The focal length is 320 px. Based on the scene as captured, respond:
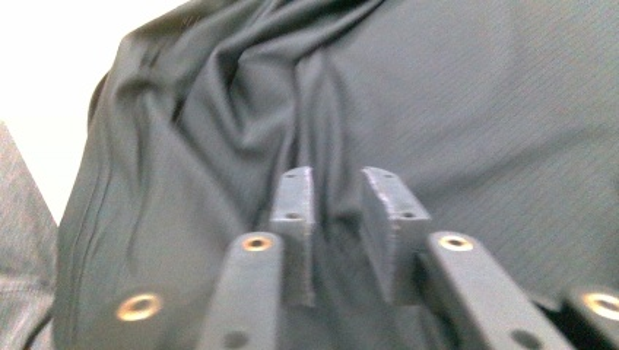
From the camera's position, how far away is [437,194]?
0.498 feet

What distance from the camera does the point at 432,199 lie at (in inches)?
5.97

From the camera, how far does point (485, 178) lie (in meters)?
0.151

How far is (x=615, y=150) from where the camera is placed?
158 mm

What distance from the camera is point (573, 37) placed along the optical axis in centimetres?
18.1

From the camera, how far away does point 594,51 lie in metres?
0.177

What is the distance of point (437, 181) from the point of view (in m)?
0.153

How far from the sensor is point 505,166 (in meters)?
0.153
